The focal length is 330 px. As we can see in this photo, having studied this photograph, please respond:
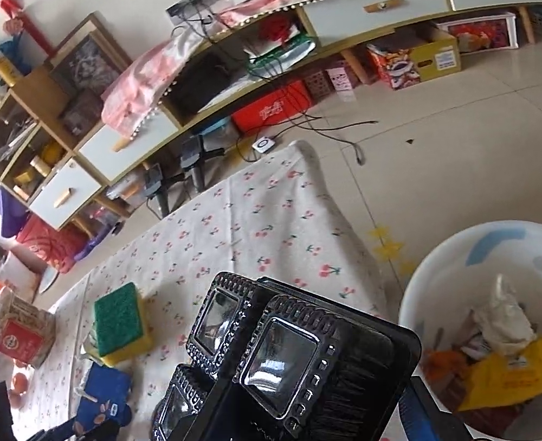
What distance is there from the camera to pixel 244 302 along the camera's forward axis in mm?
132

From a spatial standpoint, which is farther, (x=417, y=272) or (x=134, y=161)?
(x=134, y=161)

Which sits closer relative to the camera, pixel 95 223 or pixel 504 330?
pixel 504 330

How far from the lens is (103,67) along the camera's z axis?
3.794 feet

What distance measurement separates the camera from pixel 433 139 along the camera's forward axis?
0.78 meters

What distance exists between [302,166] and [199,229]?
14.4cm

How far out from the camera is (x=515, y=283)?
0.855 ft

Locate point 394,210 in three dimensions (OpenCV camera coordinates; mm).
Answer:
(262, -28, 684)

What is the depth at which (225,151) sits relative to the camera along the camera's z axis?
48.42 inches

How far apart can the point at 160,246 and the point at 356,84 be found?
0.99m

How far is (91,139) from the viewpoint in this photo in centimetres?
109.3

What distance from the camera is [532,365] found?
0.707 ft

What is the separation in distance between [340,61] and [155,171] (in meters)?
0.76

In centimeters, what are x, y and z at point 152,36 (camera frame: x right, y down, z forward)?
(-48.3, -75.3, 113.2)

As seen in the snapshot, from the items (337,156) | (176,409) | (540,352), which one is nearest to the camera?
(176,409)

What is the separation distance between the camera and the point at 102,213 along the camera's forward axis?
4.610ft

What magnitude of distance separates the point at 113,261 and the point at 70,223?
1.23 m

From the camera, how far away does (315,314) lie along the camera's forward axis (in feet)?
0.33

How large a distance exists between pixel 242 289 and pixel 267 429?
6.1 cm

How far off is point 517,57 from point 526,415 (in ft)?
4.05

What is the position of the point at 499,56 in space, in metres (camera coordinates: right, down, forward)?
(0.789, -0.679, 0.928)

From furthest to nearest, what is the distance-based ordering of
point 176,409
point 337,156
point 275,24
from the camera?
point 275,24
point 337,156
point 176,409

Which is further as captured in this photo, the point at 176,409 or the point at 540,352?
the point at 540,352
